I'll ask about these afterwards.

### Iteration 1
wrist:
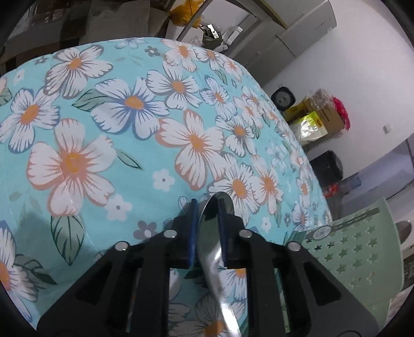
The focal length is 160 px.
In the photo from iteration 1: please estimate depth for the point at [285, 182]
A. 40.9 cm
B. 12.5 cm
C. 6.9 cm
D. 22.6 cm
D

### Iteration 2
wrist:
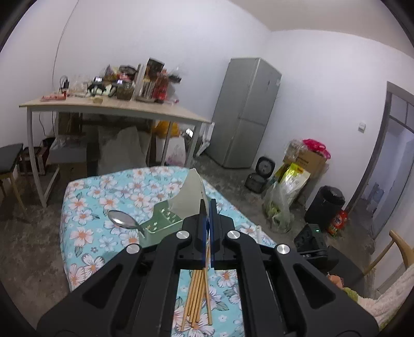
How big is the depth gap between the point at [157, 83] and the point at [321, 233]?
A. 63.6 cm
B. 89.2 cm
B
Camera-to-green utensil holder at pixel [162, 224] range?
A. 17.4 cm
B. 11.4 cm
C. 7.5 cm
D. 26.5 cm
D
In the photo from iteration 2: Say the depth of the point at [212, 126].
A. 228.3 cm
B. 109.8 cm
A
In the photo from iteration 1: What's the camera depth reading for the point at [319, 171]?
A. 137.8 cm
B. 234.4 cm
A

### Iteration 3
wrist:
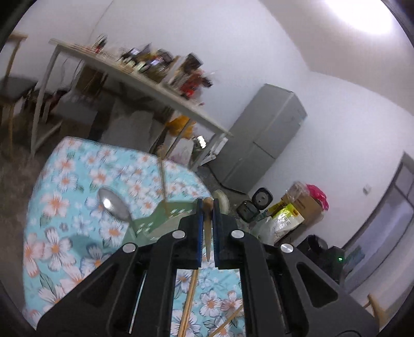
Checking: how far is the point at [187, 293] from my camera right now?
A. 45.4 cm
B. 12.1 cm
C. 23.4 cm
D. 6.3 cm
C
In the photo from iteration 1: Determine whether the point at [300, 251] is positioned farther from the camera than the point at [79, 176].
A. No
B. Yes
A
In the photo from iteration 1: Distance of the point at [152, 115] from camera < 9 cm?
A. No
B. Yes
A
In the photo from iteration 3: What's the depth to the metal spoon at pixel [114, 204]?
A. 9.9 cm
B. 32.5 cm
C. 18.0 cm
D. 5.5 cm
C
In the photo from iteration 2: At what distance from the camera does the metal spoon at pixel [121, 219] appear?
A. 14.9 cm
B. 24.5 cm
B
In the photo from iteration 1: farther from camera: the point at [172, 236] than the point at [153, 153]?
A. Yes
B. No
B
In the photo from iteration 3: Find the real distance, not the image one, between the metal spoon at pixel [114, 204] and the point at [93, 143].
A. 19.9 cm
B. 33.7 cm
B
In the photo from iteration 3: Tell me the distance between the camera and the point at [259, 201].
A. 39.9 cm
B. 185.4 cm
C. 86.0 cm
B
